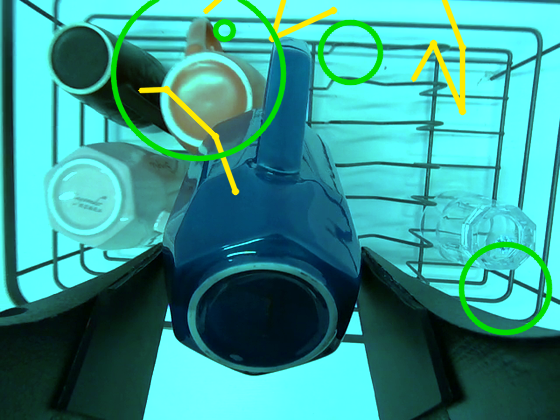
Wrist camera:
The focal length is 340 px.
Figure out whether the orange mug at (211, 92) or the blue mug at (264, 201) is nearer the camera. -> The blue mug
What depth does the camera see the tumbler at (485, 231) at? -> ~9.5 inches
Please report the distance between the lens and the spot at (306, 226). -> ~4.1 inches
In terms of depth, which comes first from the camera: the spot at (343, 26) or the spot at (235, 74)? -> The spot at (235, 74)
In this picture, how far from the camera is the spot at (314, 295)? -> ~4.0 inches
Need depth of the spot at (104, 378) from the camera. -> ~3.6 inches
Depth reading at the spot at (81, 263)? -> ~13.8 inches
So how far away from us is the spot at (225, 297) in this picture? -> ~4.1 inches
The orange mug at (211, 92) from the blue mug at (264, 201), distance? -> ~5.1 inches
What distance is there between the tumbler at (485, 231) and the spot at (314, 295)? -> ~7.7 inches
